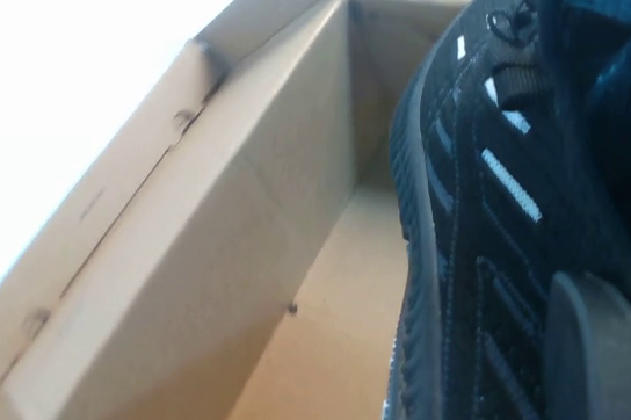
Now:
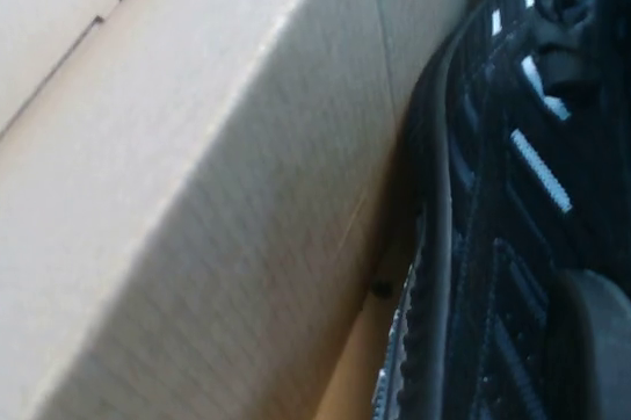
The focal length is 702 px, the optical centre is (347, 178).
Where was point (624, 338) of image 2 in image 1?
on the gripper
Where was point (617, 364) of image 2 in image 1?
on the gripper
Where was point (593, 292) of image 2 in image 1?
on the gripper
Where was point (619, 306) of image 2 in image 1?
on the gripper
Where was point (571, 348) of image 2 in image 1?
on the gripper
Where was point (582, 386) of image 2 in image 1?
on the gripper
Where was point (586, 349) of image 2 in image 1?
on the gripper
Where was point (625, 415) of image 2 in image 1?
on the gripper
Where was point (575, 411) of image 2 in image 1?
on the gripper
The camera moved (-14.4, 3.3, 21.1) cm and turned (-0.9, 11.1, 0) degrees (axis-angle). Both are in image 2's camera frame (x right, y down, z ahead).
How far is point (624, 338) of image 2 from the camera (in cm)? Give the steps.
Match in image 1: it moves with the camera, so can't triangulate
Depth by eye ≈ 8.6 cm
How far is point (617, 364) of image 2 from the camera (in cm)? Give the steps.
Match in image 1: it moves with the camera, so can't triangulate
Depth by eye ≈ 7.9 cm
